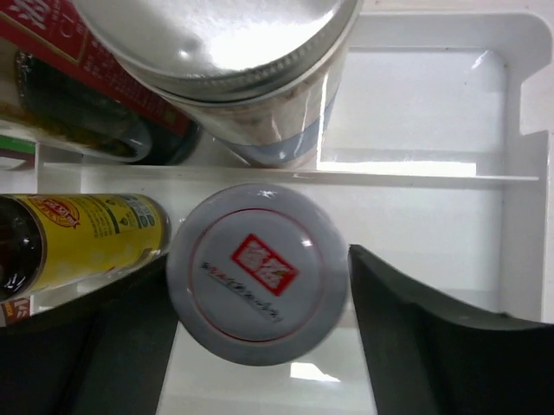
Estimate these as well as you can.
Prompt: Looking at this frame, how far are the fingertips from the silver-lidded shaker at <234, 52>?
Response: 4.0 inches

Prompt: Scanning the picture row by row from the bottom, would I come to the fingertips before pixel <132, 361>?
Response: no

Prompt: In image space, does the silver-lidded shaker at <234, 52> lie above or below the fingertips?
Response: above

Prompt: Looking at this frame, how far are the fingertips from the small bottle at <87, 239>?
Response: 2.9 inches

